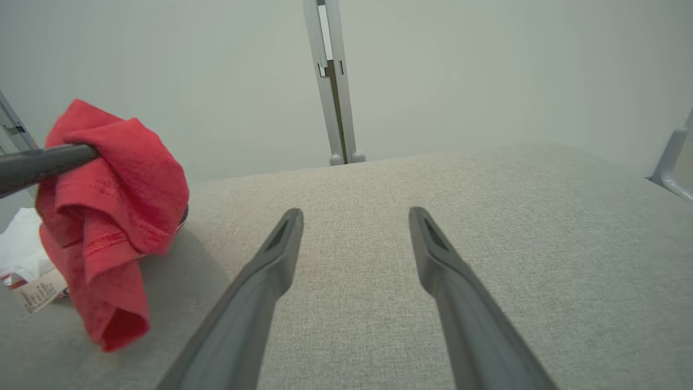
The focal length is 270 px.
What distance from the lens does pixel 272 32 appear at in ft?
2.240

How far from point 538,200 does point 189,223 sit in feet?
1.422

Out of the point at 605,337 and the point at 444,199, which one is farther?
the point at 444,199

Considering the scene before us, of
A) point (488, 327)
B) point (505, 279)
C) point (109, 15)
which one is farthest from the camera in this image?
point (109, 15)

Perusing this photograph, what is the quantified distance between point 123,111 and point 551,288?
1.065m

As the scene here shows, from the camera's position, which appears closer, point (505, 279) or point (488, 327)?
point (488, 327)

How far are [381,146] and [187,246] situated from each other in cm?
63.2

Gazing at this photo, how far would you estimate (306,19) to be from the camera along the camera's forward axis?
26.26 inches

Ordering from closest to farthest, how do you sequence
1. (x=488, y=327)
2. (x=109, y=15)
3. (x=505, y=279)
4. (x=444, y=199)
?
(x=488, y=327) < (x=505, y=279) < (x=444, y=199) < (x=109, y=15)

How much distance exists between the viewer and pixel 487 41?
0.671 metres

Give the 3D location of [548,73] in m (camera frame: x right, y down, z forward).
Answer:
(0.546, -0.331, 0.703)

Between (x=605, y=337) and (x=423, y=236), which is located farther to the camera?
(x=605, y=337)

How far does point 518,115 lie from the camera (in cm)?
76.3

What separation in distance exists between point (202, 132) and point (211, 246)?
2.107 ft

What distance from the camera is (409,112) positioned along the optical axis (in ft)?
2.534

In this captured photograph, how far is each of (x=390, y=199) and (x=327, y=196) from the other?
8.5cm

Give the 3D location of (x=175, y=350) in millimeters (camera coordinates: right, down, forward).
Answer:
(-135, 122, 206)

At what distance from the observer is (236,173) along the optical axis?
2.900ft

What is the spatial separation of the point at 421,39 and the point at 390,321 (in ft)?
2.308

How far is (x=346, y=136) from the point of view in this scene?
2.686 feet

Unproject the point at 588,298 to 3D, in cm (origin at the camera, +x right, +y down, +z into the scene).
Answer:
(18.4, 7.8, 19.6)

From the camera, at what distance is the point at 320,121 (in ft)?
2.621

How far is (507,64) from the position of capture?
2.287 feet
